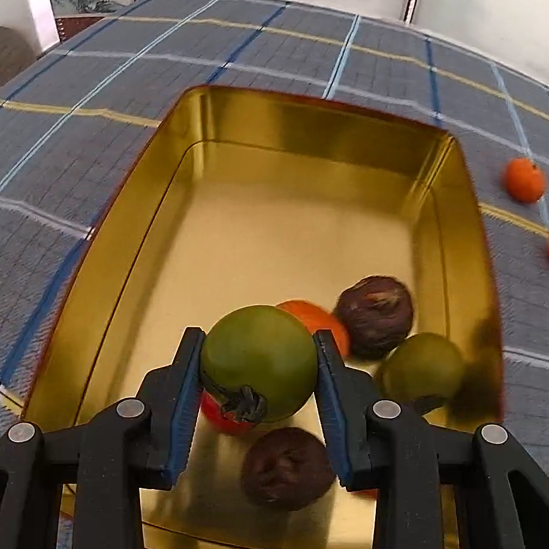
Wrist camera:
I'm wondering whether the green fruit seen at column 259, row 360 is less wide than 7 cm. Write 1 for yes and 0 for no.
1
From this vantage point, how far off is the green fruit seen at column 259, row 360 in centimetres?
Around 9.2 cm.
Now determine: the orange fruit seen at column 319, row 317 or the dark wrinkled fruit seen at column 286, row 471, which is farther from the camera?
The orange fruit.
